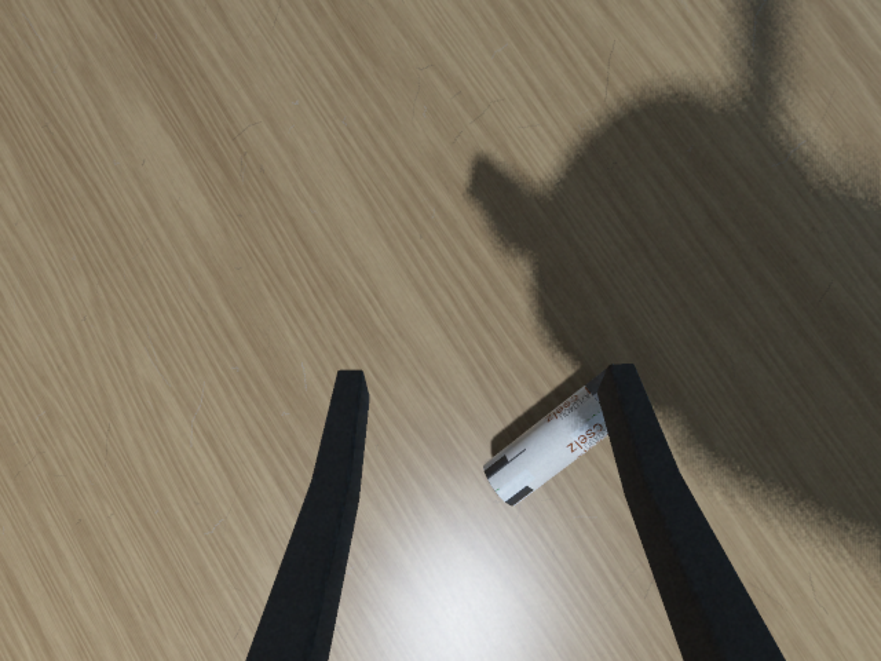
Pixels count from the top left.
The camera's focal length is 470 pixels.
How far does the hand have to reach forward to get level with point (358, 81)? Round it. Tell me briefly.

Approximately 7 in.

Distance from the end of the fingers to point (537, 150), please. Round it. Tell me briefly.

That's about 5 in.

How far is it, along the gripper's heading, from the fingertips to point (697, 175)? Round it. Tell me briefly.

Still 4 in.

I want to know the distance between the gripper fingertips and the battery. Round it. Tell me briefly.

3 in away.

What lateral offset do the fingertips have to make up to be aligned with point (358, 81)? Round it. Tell me briefly.

Just about 2 in left.

For alignment with point (697, 175), would you move the gripper left or right? Tell me briefly.

Should be right.

